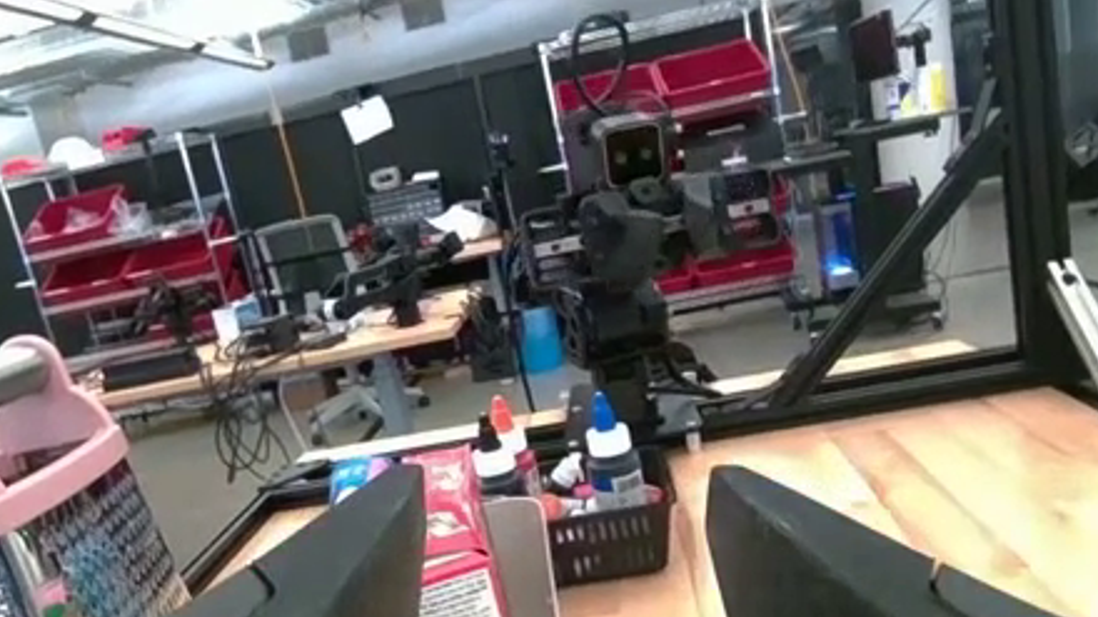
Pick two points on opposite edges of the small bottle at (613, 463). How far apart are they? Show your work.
Actual size ≈ 7.5 cm
Edges: (600, 392), (622, 505)
Apparent size = sqrt((622 - 600)^2 + (505 - 392)^2) = 115 px
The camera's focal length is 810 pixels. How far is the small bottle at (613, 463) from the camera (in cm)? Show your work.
Depth = focal length * actual size / apparent size = 810 * 7.5 / 115 = 52.8 cm
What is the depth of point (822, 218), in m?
4.03
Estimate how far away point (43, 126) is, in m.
4.83
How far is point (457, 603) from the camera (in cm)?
32.7
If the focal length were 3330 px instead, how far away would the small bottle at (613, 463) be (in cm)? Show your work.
Depth = focal length * actual size / apparent size = 3330 * 7.5 / 115 = 217.2 cm
